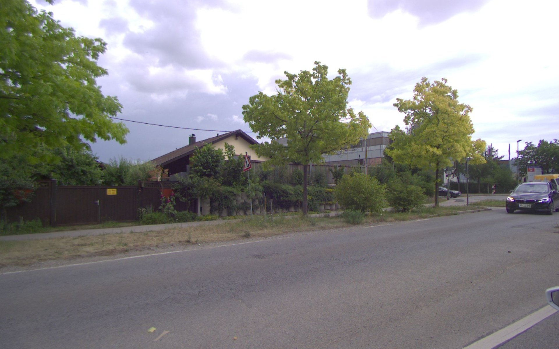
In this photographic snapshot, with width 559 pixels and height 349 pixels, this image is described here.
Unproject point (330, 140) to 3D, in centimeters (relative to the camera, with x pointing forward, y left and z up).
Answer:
(1096, -189, 131)

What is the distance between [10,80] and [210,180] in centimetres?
925

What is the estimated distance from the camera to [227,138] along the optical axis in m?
35.4

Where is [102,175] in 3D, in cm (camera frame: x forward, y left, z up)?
(2592, 1621, 12)

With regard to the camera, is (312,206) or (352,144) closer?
(352,144)

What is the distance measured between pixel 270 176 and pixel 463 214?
11338mm

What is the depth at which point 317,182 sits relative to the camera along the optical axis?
20.6 meters

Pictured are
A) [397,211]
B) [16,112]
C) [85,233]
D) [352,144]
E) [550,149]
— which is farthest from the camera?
[550,149]

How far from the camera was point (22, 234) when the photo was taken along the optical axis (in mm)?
10043

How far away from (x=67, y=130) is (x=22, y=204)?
254 inches

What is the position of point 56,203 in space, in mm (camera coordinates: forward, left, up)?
(11594, 9127, -1044)

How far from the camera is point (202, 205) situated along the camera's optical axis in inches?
580

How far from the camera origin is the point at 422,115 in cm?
1602

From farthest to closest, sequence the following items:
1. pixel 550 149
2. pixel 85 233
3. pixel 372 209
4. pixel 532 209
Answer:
1. pixel 550 149
2. pixel 532 209
3. pixel 372 209
4. pixel 85 233

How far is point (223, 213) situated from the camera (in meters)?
15.3

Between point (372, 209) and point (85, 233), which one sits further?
point (372, 209)

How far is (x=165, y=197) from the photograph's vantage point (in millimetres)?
13812

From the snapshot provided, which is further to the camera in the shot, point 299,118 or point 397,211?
point 397,211

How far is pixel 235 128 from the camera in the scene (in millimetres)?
35507

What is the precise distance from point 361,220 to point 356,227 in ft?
5.31

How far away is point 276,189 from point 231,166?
9.84 feet

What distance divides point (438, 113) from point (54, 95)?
16.4 metres

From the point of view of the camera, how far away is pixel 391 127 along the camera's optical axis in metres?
17.6
